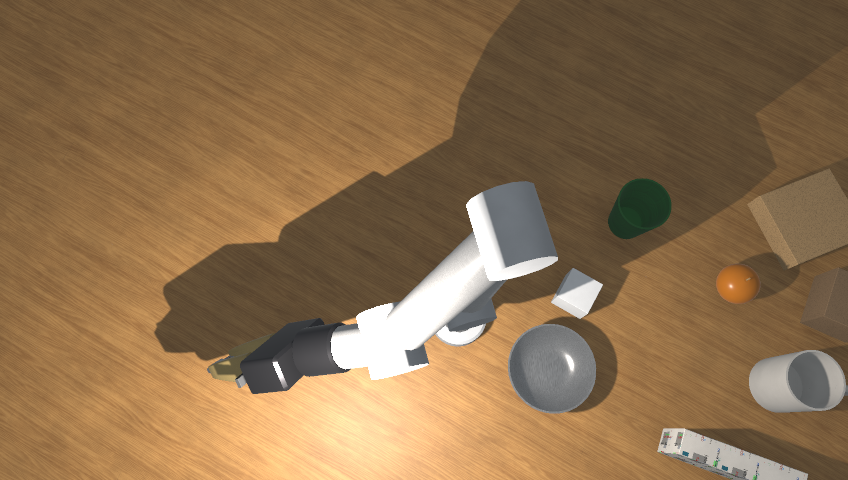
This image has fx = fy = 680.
Looking at this photo, what's the depth of the box seen at (803,218)? Answer in a sentence. -> The z-distance from the camera to the box seen at (803,218) is 113 centimetres.
How far off is the block seen at (577,293) from whoever took this picture? Answer in a sentence. -> In camera coordinates, the block seen at (577,293) has a depth of 108 centimetres.
Check whether the distance from the camera to the mug seen at (804,379) is below 48 centimetres. (yes/no) -> No
Report the depth value at the cup seen at (639,208). Answer in a sentence. -> The cup seen at (639,208) lies at roughly 116 centimetres from the camera.
what is distance between the box seen at (803,218) and the cup seen at (639,208)
Answer in a sentence. -> The actual distance between the box seen at (803,218) and the cup seen at (639,208) is close to 27 centimetres.
Give the depth of point (100,238) relative to the camera. Answer in a sentence. -> From the lens, point (100,238) is about 115 centimetres away.
Checking: how far is point (703,445) from my camera right now? Answer in a sentence. -> The distance from the camera to point (703,445) is 99 centimetres.
